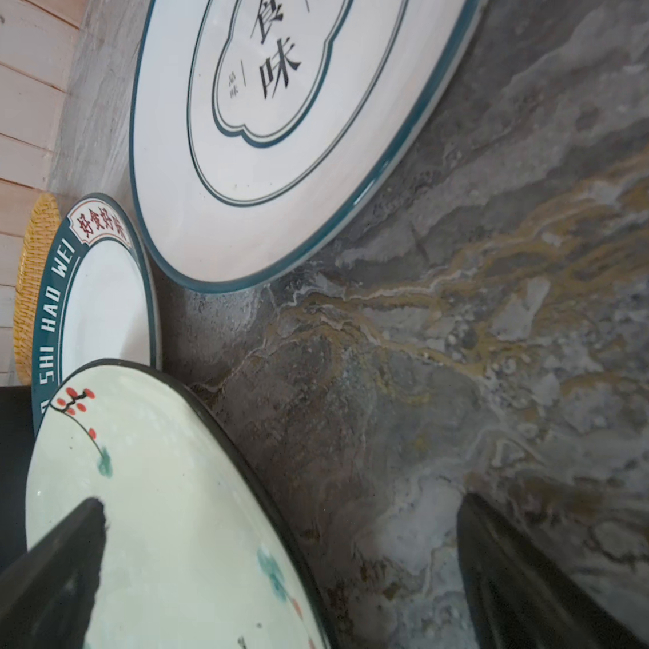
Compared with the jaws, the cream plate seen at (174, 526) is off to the left.
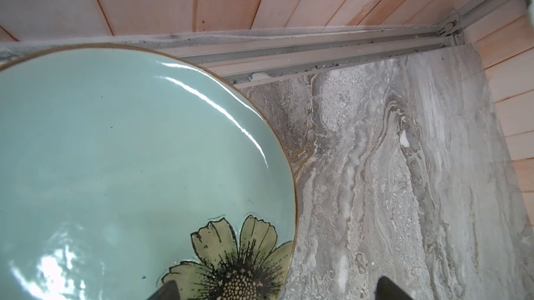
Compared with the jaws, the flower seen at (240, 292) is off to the left.
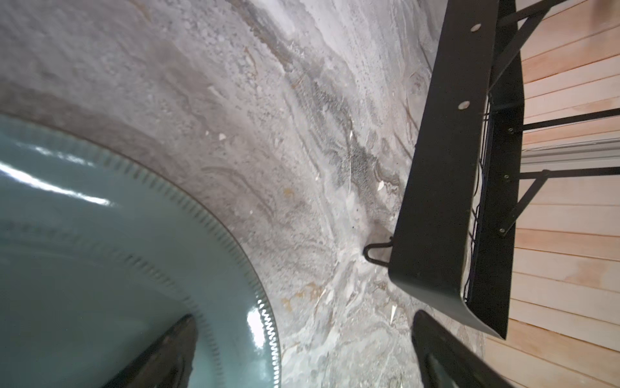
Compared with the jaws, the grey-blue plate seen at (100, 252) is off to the left.
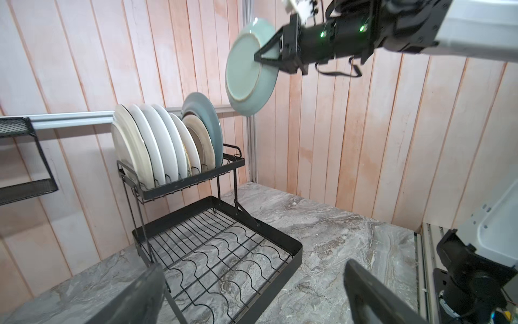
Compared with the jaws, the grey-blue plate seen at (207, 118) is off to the left.
